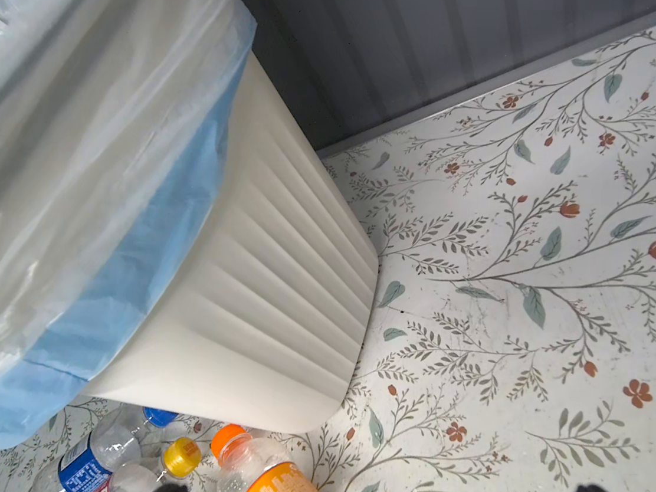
Between the surface at (356, 488) and the surface at (335, 140), the lens is nearest to the surface at (356, 488).
The distance from the camera to the surface at (448, 72) comes out to 47cm.
The surface at (337, 490) lies at roughly 31cm from the camera.
From the camera's viewpoint, the closer of the surface at (429, 263) and the surface at (180, 369) is the surface at (180, 369).
The distance from the camera to the surface at (354, 469) is 31cm.
The surface at (335, 140) and the surface at (356, 488) sit about 41cm from each other.
